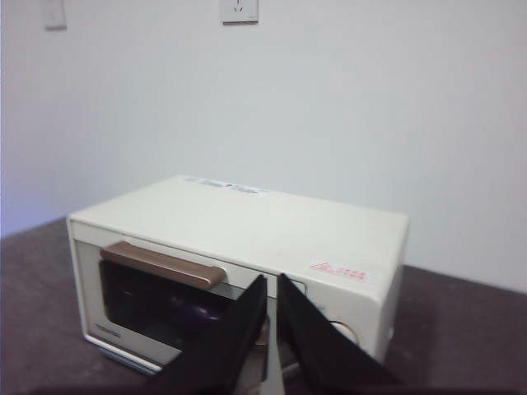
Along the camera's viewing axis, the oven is 428 millimetres out.
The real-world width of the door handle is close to 22 millimetres.
